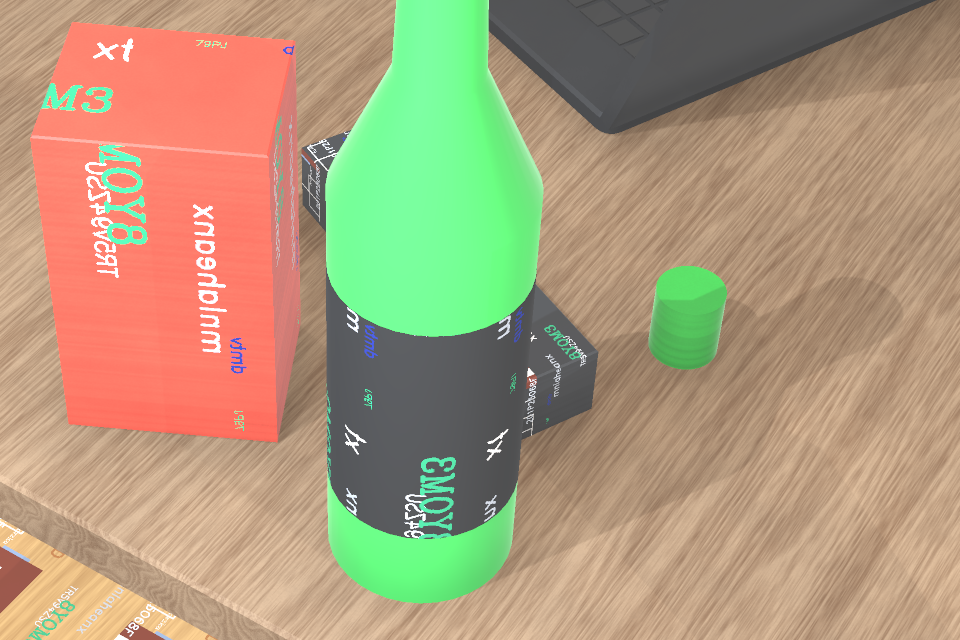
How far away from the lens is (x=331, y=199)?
71.8cm

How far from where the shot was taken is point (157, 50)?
32.29 inches

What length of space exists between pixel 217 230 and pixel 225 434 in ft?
0.383

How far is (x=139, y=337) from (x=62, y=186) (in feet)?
0.269

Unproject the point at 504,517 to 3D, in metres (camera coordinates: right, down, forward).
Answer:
(0.010, 0.078, 0.823)

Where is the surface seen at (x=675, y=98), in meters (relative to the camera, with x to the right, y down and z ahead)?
(0.098, -0.111, 1.051)

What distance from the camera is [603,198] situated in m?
1.012

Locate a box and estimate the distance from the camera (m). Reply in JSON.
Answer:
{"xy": [172, 228], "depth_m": 0.806}

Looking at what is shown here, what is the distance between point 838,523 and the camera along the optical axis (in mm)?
872

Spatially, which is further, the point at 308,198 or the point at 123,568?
the point at 308,198

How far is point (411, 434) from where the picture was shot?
0.762 m

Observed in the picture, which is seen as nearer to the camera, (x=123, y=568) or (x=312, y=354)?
(x=123, y=568)

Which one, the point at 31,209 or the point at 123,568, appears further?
the point at 31,209

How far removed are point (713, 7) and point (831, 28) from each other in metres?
0.143

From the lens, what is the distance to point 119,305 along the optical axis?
838 millimetres

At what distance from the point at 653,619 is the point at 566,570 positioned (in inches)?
1.63

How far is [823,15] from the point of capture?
1.063 m

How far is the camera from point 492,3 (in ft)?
3.613
